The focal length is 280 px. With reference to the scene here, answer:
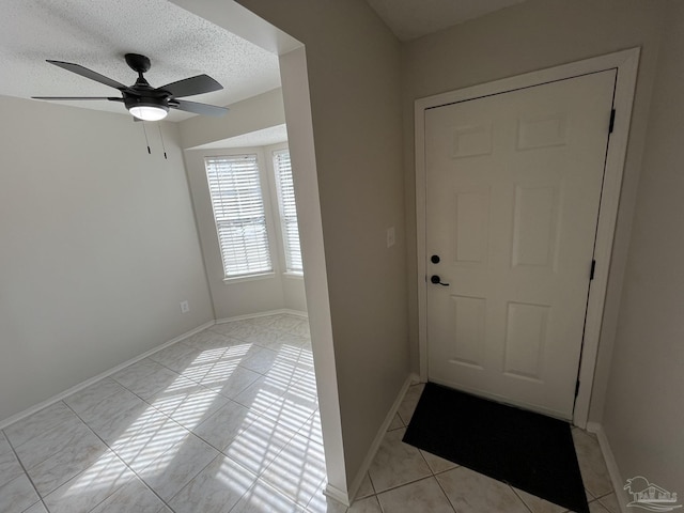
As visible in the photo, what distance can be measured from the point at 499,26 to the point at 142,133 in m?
3.25

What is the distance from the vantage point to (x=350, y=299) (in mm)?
1377

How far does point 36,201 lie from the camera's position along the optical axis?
7.50ft

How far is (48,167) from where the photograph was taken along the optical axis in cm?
234

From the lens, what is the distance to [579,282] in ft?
5.25

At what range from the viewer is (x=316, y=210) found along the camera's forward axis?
1.13 m

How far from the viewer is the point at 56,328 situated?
95.2 inches

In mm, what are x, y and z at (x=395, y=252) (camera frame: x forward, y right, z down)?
(1896, 365, -25)

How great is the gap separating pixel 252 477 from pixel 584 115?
104 inches

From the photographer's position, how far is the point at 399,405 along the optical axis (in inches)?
80.4

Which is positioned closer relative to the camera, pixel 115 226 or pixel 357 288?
pixel 357 288

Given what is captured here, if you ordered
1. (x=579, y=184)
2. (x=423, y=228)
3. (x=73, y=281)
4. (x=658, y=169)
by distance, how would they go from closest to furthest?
(x=658, y=169), (x=579, y=184), (x=423, y=228), (x=73, y=281)

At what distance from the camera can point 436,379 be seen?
7.23 feet

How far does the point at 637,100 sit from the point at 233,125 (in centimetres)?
295

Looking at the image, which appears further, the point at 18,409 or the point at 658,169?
the point at 18,409

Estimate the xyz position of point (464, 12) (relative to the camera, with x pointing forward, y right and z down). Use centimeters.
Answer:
(150, 65, -130)

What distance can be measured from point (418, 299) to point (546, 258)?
33.0 inches

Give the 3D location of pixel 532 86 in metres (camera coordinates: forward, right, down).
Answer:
(1.50, 1.02, -0.91)

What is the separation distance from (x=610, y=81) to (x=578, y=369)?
158 centimetres

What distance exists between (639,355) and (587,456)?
718 millimetres

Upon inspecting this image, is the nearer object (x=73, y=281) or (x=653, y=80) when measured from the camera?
(x=653, y=80)

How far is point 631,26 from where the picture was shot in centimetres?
127

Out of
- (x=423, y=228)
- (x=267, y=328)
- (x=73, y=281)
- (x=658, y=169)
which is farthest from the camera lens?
(x=267, y=328)
